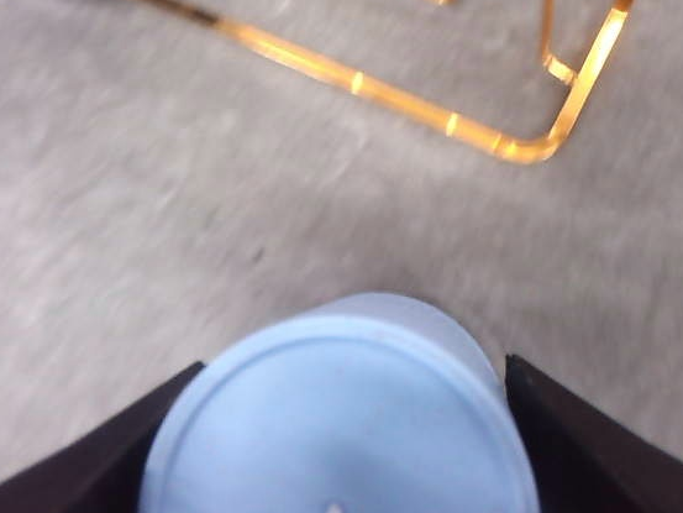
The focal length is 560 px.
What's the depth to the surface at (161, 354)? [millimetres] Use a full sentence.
The distance between the lens and the surface at (161, 354) is 207 mm.
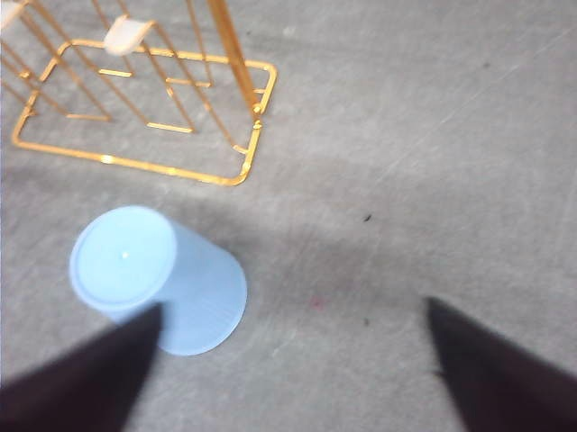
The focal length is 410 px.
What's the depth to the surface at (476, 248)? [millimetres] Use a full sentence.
The distance between the lens and the surface at (476, 248) is 301 mm.
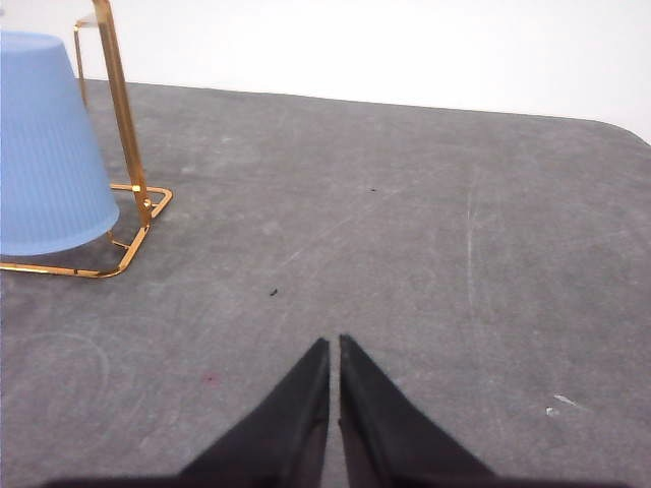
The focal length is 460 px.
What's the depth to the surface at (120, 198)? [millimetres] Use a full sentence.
The distance between the lens and the surface at (120, 198) is 402 mm.
